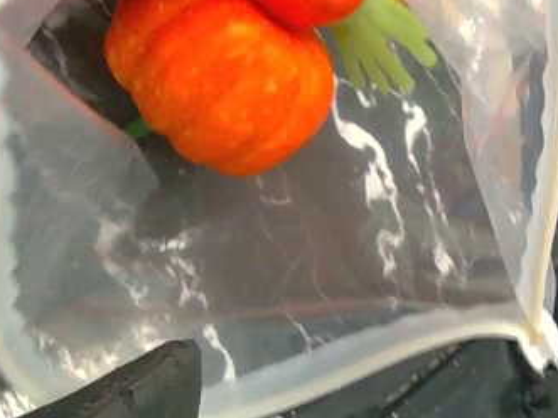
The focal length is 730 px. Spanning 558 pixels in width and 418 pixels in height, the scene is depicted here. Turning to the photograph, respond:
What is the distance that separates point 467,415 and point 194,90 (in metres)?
0.256

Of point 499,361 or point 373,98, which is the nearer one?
point 373,98

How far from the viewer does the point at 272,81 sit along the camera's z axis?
9.47 inches

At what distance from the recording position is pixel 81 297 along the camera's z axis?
0.277 metres

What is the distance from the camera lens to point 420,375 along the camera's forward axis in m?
0.378

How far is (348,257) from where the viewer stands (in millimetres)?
355

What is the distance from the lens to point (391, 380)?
364mm

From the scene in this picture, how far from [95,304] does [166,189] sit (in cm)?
5.3

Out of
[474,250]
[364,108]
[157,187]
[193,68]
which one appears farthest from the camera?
[474,250]

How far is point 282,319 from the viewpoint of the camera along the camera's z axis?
327 mm

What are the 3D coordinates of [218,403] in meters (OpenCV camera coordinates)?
(-0.024, 0.080, 0.303)

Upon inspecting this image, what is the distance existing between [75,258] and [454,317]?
210 mm

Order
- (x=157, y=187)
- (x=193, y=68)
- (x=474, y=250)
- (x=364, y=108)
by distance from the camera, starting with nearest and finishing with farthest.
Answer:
(x=193, y=68)
(x=157, y=187)
(x=364, y=108)
(x=474, y=250)

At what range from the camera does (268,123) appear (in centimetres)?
24.5

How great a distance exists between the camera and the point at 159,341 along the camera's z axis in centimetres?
29.2

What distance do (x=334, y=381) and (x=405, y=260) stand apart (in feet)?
0.253

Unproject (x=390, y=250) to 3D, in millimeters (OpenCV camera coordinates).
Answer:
(58, 21, 372)

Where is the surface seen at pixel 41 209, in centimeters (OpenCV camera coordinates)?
(-8.1, 0.1, 27.3)

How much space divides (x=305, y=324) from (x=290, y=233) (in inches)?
1.66

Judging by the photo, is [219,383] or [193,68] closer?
[193,68]

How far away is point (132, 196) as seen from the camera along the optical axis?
0.294 meters

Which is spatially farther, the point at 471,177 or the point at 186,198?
the point at 471,177

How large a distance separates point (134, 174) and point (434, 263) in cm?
17.3
